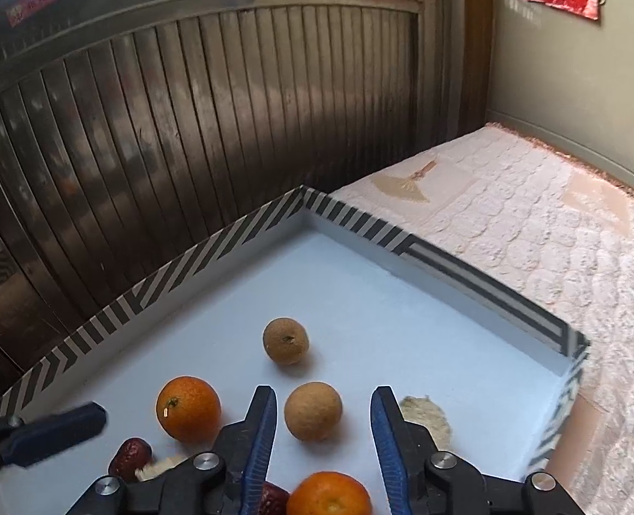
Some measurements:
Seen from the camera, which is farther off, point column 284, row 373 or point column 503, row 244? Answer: point column 503, row 244
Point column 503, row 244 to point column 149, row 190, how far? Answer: 32.9 cm
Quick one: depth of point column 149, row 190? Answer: 30.4 cm
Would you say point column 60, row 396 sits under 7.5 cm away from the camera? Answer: no
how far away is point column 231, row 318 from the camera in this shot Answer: 20.7 cm
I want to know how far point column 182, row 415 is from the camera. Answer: 12.8 cm
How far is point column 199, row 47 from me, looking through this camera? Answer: 27.1 cm
